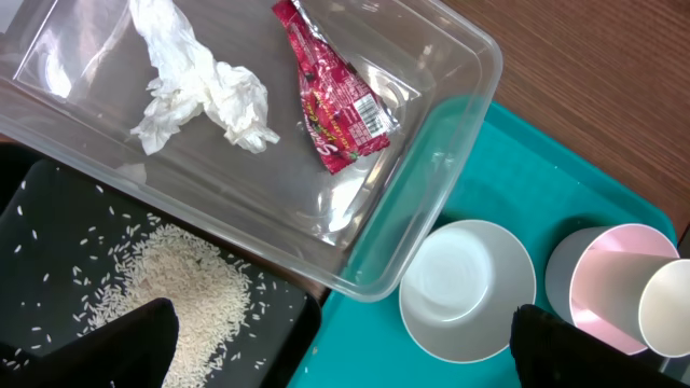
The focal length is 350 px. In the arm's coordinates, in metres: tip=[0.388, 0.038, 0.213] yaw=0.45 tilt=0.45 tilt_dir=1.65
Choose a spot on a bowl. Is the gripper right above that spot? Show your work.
Bowl: at (468, 283)
Spot straight below the gripper: (301, 223)
Gap right in the image ≈ 0.157 m
Gap up in the image ≈ -0.059 m
Image right, in the arm's axes = (cos(yaw), sin(yaw)) = (cos(0.45), sin(0.45)) = (0.900, 0.435)
Image up, in the arm's axes = (-sin(yaw), cos(yaw)) = (-0.435, 0.900)
Move = gap right × image right + gap up × image up = 0.157 × (0.900, 0.435) + (-0.059) × (-0.435, 0.900) = (0.167, 0.015) m
Target = tip + move = (0.388, 0.038) + (0.167, 0.015) = (0.555, 0.053) m
Distance to move = √(0.167² + 0.015²) = 0.168 m
Lined up (within 0.02 m)? 0.168 ≥ 0.02, so no
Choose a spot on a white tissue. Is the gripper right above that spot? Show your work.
White tissue: at (199, 85)
Spot straight below the gripper: (301, 223)
Gap right in the image ≈ -0.073 m
Gap up in the image ≈ 0.102 m
Image right, in the arm's axes = (cos(yaw), sin(yaw)) = (cos(0.45), sin(0.45)) = (0.900, 0.435)
Image up, in the arm's axes = (-sin(yaw), cos(yaw)) = (-0.435, 0.900)
Move = gap right × image right + gap up × image up = -0.073 × (0.900, 0.435) + 0.102 × (-0.435, 0.900) = (-0.110, 0.060) m
Target = tip + move = (0.388, 0.038) + (-0.110, 0.060) = (0.278, 0.098) m
Distance to move = √((-0.110)² + 0.060²) = 0.125 m
Lined up (within 0.02 m)? 0.125 ≥ 0.02, so no
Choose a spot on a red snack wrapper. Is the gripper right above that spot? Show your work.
Red snack wrapper: at (348, 119)
Spot straight below the gripper: (301, 223)
Gap right in the image ≈ 0.035 m
Gap up in the image ≈ 0.087 m
Image right, in the arm's axes = (cos(yaw), sin(yaw)) = (cos(0.45), sin(0.45)) = (0.900, 0.435)
Image up, in the arm's axes = (-sin(yaw), cos(yaw)) = (-0.435, 0.900)
Move = gap right × image right + gap up × image up = 0.035 × (0.900, 0.435) + 0.087 × (-0.435, 0.900) = (-0.006, 0.094) m
Target = tip + move = (0.388, 0.038) + (-0.006, 0.094) = (0.382, 0.132) m
Distance to move = √((-0.006)² + 0.094²) = 0.094 m
Lined up (within 0.02 m)? 0.094 ≥ 0.02, so no
